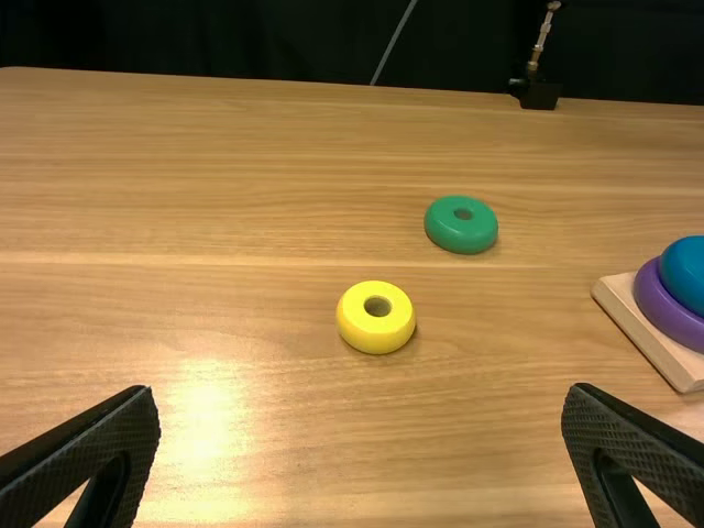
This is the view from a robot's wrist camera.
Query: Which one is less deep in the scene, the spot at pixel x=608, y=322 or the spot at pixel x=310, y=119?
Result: The spot at pixel x=608, y=322 is nearer.
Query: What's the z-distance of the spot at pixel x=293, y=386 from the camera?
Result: Roughly 23.7 centimeters.
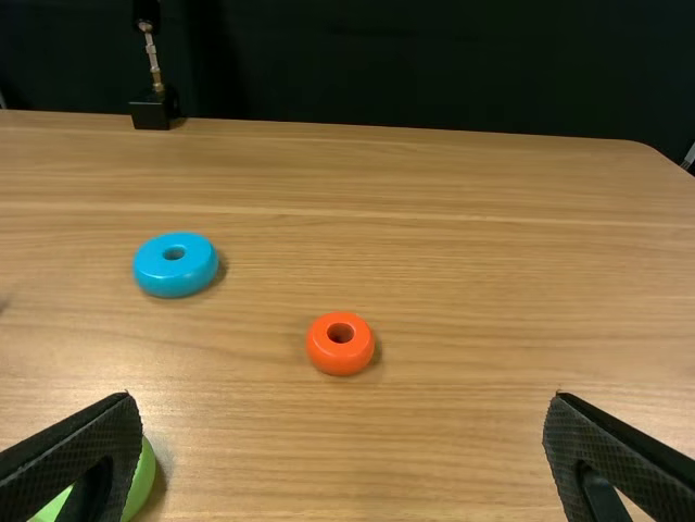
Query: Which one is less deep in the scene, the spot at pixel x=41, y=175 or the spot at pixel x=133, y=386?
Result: The spot at pixel x=133, y=386 is nearer.
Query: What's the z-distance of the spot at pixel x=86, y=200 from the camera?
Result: Roughly 40.9 centimeters.
